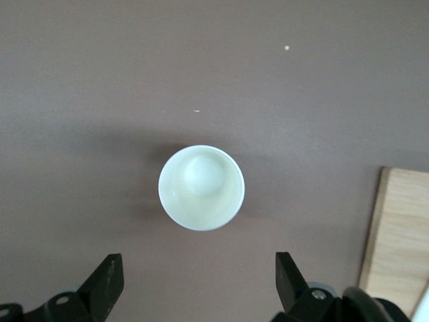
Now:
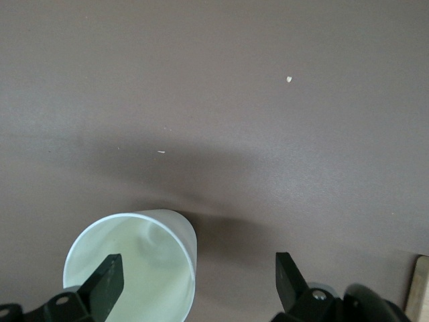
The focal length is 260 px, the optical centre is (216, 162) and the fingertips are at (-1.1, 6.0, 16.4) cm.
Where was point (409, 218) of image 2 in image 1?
[377, 142]
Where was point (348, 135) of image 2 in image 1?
[333, 86]
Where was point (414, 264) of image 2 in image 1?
[380, 172]
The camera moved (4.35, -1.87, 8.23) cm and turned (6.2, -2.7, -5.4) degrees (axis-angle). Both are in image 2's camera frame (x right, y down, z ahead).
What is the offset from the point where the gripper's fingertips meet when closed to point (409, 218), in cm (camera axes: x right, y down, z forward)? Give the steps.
In image 1: (377, 142)
Lens distortion: small
Corrected for the turn = (377, 142) rotated by (-6.2, 2.7, 5.4) degrees = (394, 186)
Disparity in y = 186 − 218 = -32 px
Pixels from centre = 186 − 162 = 24 px
Depth = (focal length × move down − pixels from centre × move ahead) ÷ disparity = (260 × (-1.87) − 24 × 8.23) ÷ (-32) = (-486.2 − 197.52) ÷ (-32) = -683.72 ÷ (-32) = 21.4 cm
Right of the camera ≈ 16.1 cm
Down from the camera ≈ 4.7 cm
From the fingertips = (right, down, depth) − fingertips = (16.1, 4.7, 21.4) − (-1.1, 6.0, 16.4) = (17.2, -1.3, 5.0) cm
Between the fingers? no
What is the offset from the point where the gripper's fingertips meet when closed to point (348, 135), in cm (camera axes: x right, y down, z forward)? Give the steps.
In image 1: (333, 86)
Lens distortion: small
Corrected for the turn = (333, 86) rotated by (-6.2, 2.7, 5.4) degrees = (350, 126)
Disparity in y = 126 − 135 = -9 px, too small to triangulate
Depth by eye ≈ 21.6 cm
Right of the camera = (x − centre x) × depth ÷ focal length = (348 − 216) × 21.6 ÷ 260 = 11.0 cm
Down from the camera = (y − centre y) × depth ÷ focal length = (135 − 162) × 21.6 ÷ 260 = -2.2 cm
From the fingertips = (right, down, depth) − fingertips = (11.0, -2.2, 21.6) − (-1.1, 6.0, 16.4) = (12.1, -8.2, 5.2) cm
Between the fingers? no
